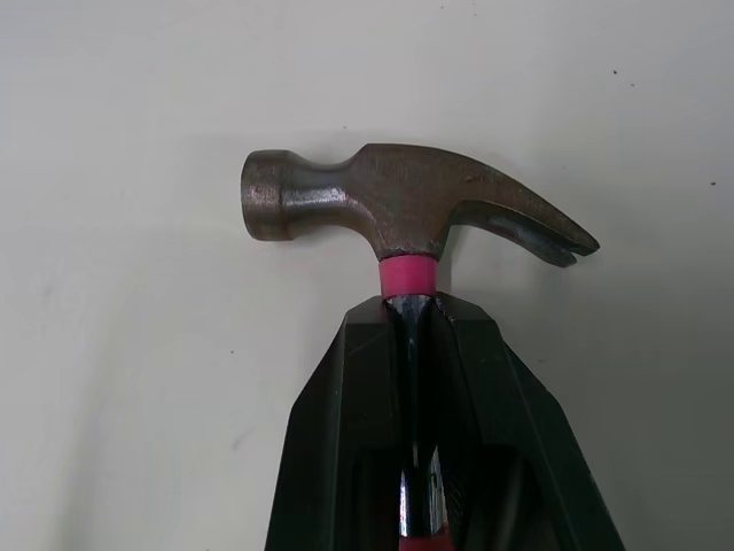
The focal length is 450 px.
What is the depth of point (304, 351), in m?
0.104
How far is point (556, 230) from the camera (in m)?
0.095
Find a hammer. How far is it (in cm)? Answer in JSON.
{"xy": [403, 211], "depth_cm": 9.4}
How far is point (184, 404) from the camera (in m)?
0.103
